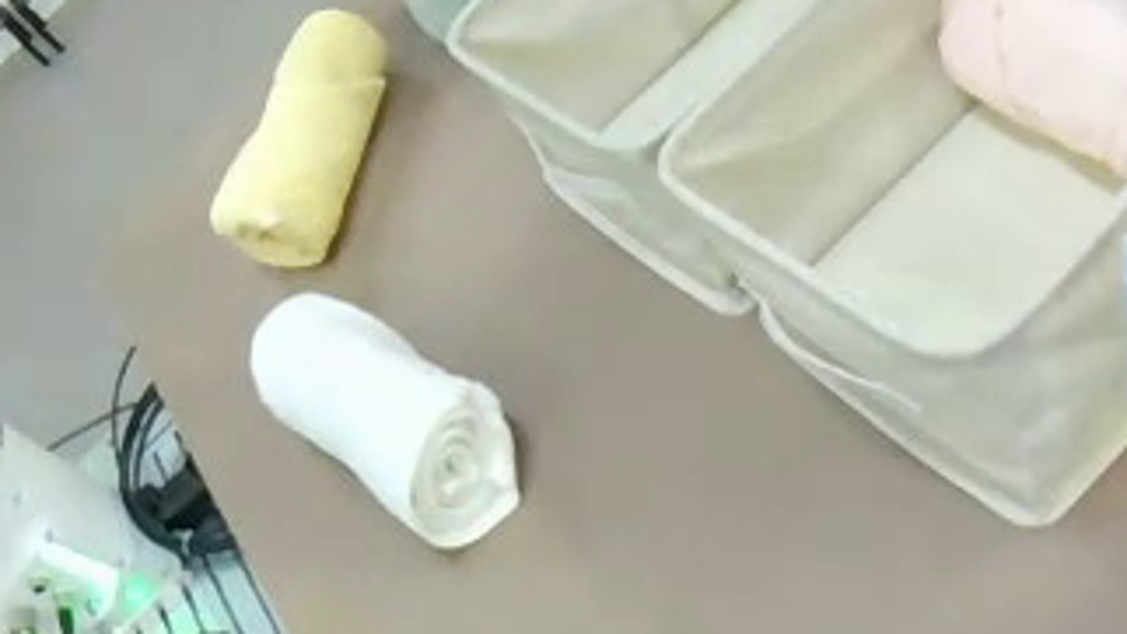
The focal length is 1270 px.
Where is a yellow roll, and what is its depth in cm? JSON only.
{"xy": [281, 194], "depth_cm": 88.9}
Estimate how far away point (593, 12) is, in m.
0.786
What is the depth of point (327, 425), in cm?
75.0
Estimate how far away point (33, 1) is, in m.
3.890
